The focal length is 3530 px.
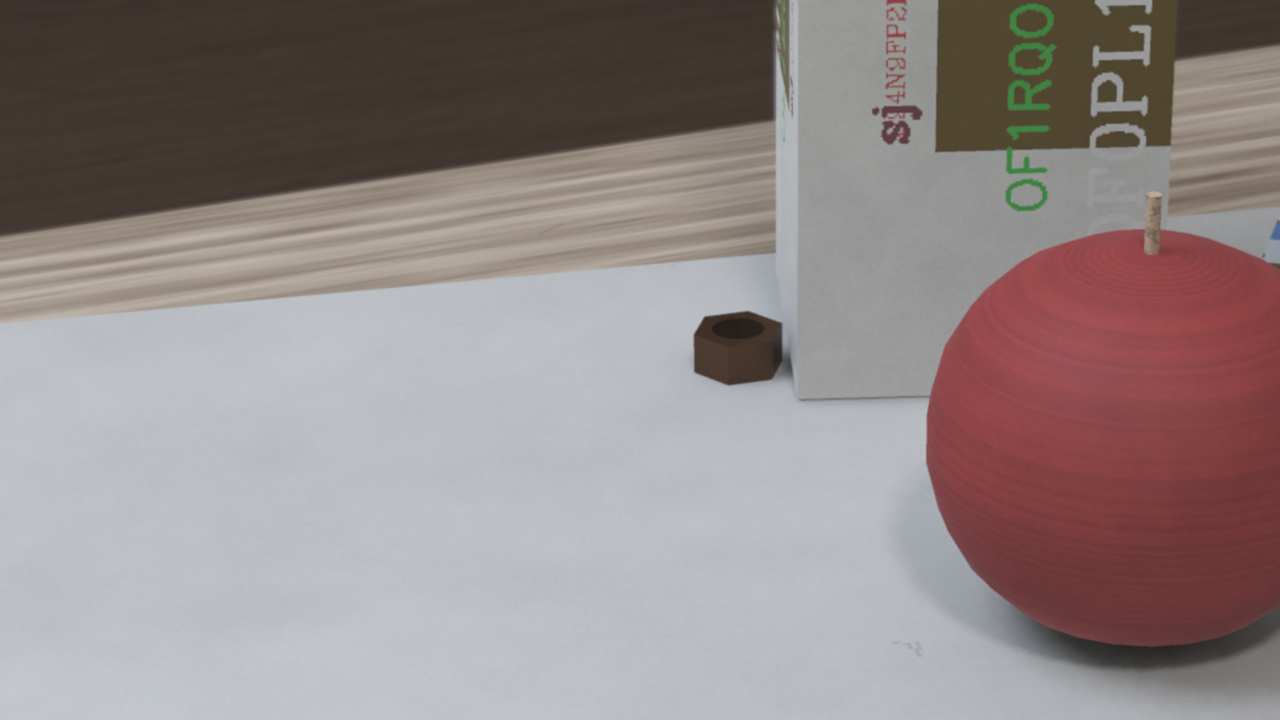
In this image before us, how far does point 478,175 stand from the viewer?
80.9 cm

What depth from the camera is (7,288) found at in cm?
75.2

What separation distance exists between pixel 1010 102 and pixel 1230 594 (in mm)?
131

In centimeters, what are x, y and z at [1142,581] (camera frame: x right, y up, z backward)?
(8.1, -3.6, -56.7)

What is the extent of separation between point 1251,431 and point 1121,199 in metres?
0.122

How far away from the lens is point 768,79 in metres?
3.143

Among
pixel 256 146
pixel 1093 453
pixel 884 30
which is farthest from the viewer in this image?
pixel 256 146

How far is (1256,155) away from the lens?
812mm

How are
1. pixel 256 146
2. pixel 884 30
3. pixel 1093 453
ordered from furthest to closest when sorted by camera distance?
pixel 256 146, pixel 884 30, pixel 1093 453

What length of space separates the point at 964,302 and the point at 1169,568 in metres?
0.128

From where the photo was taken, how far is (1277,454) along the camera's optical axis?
56.3 centimetres

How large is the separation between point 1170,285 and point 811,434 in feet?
0.397

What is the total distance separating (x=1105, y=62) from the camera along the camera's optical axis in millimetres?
664

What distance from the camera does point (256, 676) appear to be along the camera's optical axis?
0.594m

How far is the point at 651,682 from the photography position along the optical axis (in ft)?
1.935

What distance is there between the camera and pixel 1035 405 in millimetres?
567

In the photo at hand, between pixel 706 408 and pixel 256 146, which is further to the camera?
pixel 256 146

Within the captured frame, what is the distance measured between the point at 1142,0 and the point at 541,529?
0.150 metres

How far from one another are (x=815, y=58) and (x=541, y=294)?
4.17 inches

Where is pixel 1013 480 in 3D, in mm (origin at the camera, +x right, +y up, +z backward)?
(60, -19, -569)

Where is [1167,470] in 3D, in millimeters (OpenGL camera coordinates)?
(84, -18, -559)

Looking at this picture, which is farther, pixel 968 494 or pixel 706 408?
pixel 706 408
